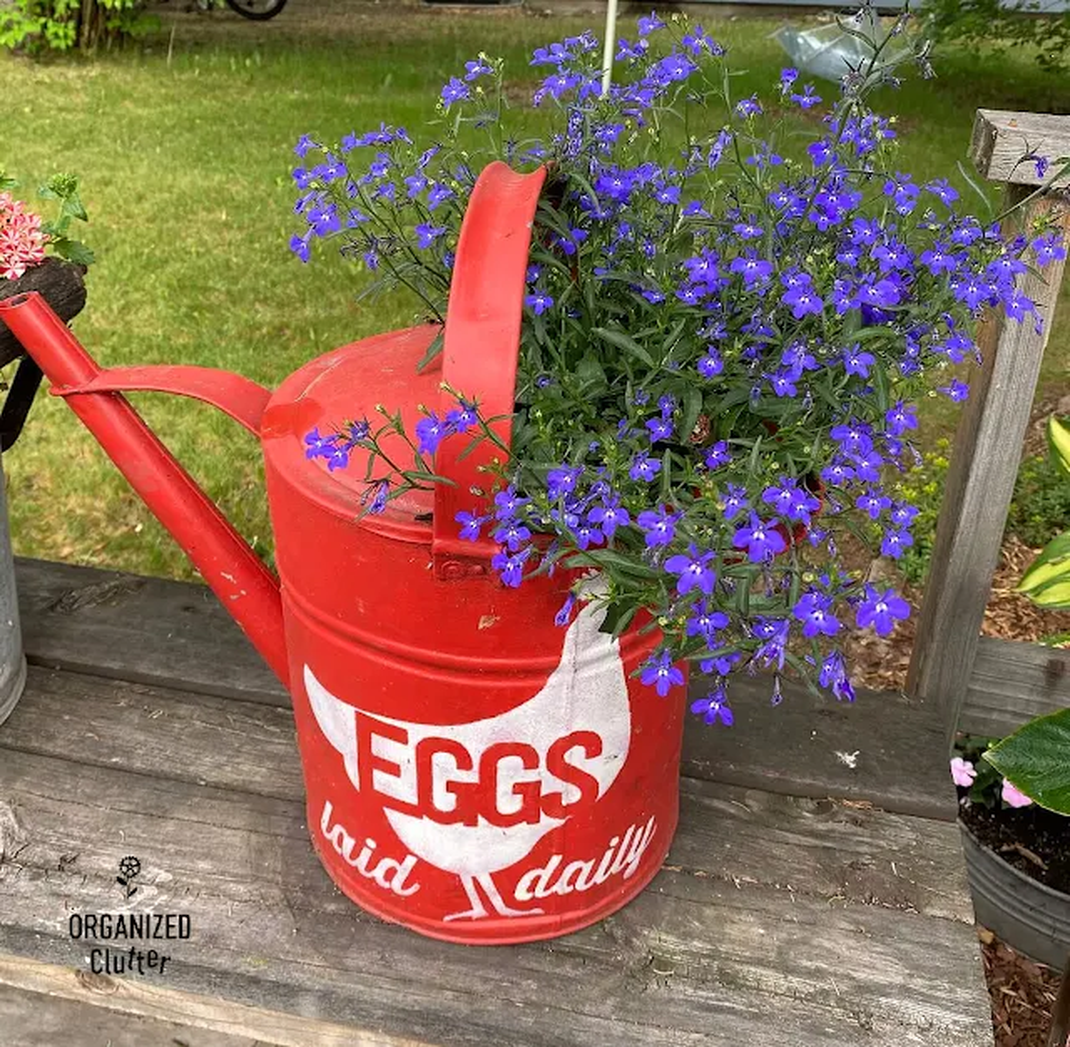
Q1. How far is the lobelia foliage at (686, 337) from the watering can handle at (482, 355) (metres)? Roughly is fine.
A1. 0.15 metres

Q2. From the camera, how far is the watering can handle at (482, 355) (metres)? Roughly is fine.
A2. 0.93 metres

Q3. The lobelia foliage is how far from the camera (metres)? Roughly is fine.
A3. 1.03 metres

Q4. the camera and the point at (910, 750) more than 1.9 metres apart? Yes or no?
A4. no

Q5. How far is the point at (582, 653) from where the picture was taken (metres)? Roughly is fine.
A5. 1.06 metres

Q6. What's the depth of the point at (585, 519) in this frame (metres)? Roughly is fine.
A6. 0.95 metres

Q7. What distance is the point at (599, 163) from the camera at (metres)? Roughly is fine.
A7. 1.07 metres

Q8. The point at (585, 519) and the point at (582, 653): distance (metres)? Roughly is fine.
A8. 0.14 metres

